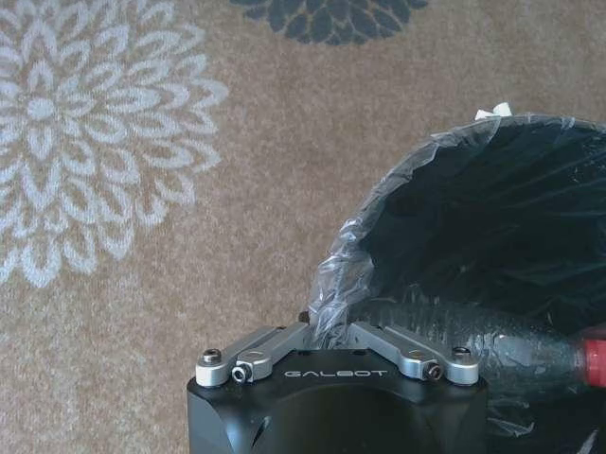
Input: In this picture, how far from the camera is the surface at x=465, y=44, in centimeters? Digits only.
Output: 56.5
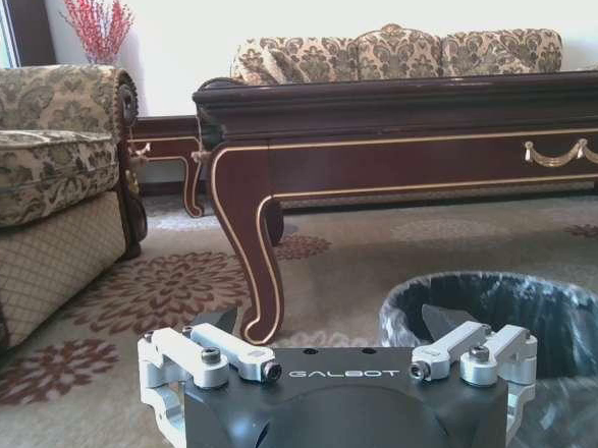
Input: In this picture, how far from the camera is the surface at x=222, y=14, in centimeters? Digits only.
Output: 257.0
